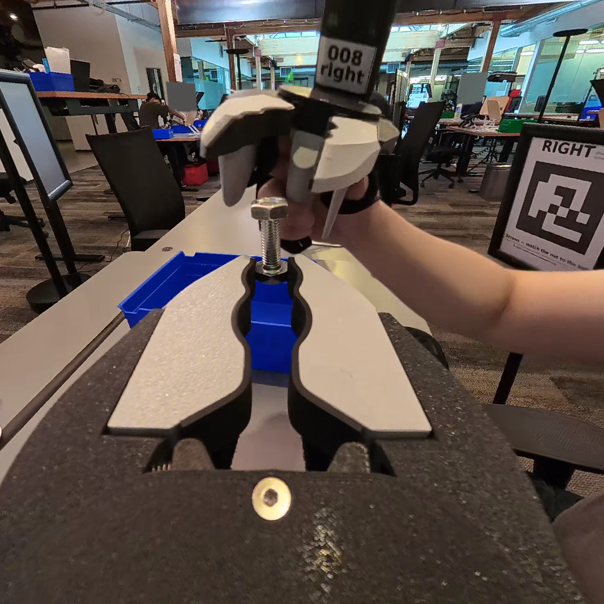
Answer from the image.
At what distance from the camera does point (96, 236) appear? 279.4 centimetres.
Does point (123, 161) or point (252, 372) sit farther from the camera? Point (123, 161).
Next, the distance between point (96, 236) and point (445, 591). 345.9 centimetres.
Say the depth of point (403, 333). 9.2 centimetres.
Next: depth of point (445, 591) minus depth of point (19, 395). -38.3 centimetres.
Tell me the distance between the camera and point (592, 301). 32.4 centimetres.
